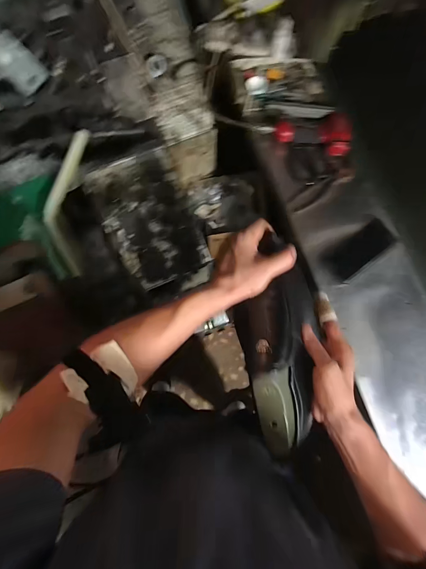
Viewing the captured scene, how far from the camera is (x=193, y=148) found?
39.34 inches

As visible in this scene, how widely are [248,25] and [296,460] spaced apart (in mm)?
1000

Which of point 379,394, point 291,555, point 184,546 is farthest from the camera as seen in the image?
point 379,394

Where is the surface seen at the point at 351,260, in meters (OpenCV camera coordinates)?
(0.320, -0.056, 0.682)

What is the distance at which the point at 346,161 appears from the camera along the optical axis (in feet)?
2.441

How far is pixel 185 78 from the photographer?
35.34 inches

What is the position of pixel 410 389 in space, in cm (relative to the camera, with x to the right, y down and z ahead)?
(43.0, 22.6, 65.1)

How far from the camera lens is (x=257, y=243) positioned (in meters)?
0.423

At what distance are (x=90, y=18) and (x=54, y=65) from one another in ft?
1.175

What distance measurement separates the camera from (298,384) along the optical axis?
1.336ft

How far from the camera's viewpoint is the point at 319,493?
1.364 ft

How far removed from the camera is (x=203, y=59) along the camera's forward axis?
882 millimetres

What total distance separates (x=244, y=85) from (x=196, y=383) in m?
1.193

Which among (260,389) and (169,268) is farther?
(169,268)

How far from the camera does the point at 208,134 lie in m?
0.981

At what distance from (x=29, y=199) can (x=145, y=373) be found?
1.603 ft

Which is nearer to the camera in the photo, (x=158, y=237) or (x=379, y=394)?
(x=379, y=394)

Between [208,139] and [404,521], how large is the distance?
1.026 meters

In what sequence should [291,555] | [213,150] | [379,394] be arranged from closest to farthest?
[291,555]
[379,394]
[213,150]

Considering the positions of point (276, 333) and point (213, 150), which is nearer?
point (276, 333)

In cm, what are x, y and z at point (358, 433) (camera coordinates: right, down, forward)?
(18.7, 19.1, 38.9)

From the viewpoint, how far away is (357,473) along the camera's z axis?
0.384 meters

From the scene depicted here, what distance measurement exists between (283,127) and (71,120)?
1.806ft
